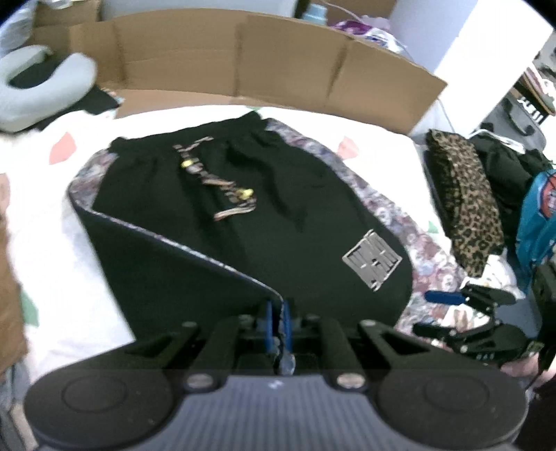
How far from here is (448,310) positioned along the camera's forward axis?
0.378 metres

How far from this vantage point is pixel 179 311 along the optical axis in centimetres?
30.6

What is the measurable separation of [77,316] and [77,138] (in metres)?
0.337

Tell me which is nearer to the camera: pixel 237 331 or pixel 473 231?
pixel 237 331

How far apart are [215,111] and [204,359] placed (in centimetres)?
55.8

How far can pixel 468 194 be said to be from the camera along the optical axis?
1.413ft

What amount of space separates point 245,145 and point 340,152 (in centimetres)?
21.3

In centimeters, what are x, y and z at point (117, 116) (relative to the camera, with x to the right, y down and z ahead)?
(-40.7, -31.0, 48.4)

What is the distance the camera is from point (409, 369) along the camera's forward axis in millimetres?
62

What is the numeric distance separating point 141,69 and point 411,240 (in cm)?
78.1

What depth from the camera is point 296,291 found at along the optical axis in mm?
355

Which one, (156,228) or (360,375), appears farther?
(156,228)

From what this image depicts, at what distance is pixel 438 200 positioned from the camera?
1.626 feet

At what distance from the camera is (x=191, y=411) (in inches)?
1.86

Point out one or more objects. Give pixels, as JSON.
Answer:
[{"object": "dark bag", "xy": [511, 167]}]

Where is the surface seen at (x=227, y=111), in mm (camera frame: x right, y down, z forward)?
(-120, -292, 515)

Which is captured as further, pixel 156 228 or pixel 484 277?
pixel 484 277

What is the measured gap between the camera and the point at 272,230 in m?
0.386
